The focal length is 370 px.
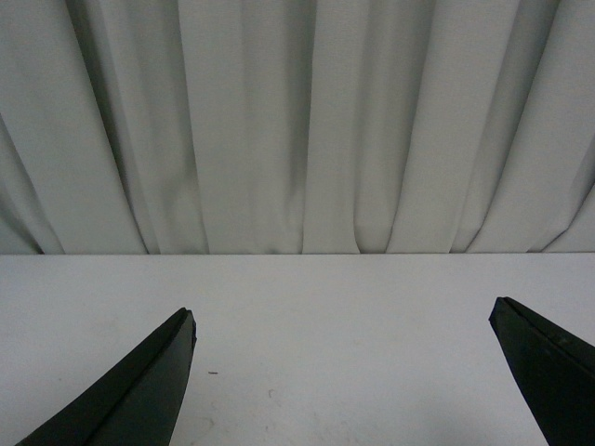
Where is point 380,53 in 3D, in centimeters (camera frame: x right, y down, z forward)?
(8.9, -18.7, 39.6)

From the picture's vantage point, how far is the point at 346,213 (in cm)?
50.6

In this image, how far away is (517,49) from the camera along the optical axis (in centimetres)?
39.7

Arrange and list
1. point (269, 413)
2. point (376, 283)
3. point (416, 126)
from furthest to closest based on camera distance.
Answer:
1. point (376, 283)
2. point (416, 126)
3. point (269, 413)

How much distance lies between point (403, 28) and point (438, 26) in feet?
0.122

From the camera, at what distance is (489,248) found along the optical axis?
56.0 centimetres

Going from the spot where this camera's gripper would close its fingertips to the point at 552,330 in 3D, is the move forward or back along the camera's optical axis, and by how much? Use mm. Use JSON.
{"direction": "back", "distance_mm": 22}

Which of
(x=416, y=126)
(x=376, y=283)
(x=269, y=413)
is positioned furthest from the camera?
(x=376, y=283)

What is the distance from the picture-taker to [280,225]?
0.528m

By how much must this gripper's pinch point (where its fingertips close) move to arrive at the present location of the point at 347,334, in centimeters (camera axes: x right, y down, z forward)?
(5.0, 10.4, 33.7)

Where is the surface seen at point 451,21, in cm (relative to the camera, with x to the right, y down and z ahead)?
(15.0, -20.1, 35.8)

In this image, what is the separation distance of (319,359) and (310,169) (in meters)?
0.224

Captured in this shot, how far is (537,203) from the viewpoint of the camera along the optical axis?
490 millimetres

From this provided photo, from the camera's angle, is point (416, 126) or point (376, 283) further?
point (376, 283)

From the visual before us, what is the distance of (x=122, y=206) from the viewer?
51.1 cm

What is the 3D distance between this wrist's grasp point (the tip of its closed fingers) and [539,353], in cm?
4.9

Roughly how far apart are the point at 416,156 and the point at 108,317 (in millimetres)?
430

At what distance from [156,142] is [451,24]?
35.1 centimetres

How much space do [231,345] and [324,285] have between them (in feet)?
0.505

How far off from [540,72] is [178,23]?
0.392 metres

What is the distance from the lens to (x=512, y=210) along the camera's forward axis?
501mm

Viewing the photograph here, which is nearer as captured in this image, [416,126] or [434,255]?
[416,126]

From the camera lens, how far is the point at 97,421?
0.067 metres

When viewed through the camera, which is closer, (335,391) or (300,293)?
(335,391)

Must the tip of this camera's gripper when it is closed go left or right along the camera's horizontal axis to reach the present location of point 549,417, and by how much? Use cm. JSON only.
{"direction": "right", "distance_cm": 4.6}

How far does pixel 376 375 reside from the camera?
387 millimetres

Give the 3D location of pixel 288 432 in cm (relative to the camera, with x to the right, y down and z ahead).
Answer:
(-0.8, 18.8, 33.6)
